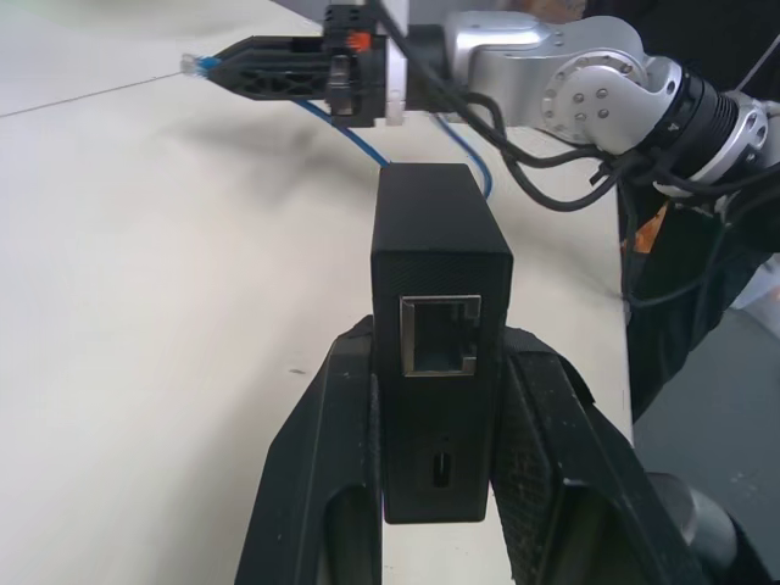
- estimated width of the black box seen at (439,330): 1.9 cm.
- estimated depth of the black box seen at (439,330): 7.2 cm.
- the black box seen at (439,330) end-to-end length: 7.1 cm.
